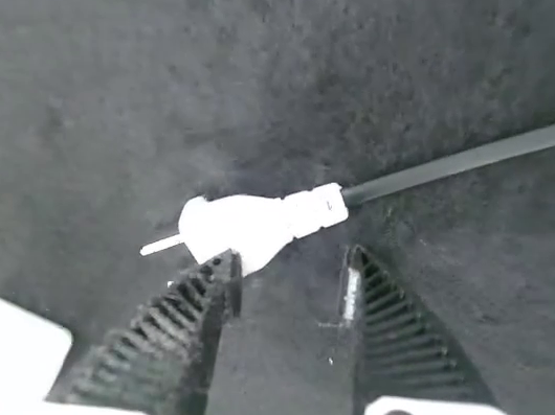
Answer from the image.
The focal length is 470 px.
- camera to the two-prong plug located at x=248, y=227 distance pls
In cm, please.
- roughly 11.8 cm
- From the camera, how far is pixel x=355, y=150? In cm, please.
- roughly 11.6 cm
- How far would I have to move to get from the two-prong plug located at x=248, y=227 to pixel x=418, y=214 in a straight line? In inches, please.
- roughly 1.7 in
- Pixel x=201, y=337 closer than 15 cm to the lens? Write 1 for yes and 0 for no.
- 1
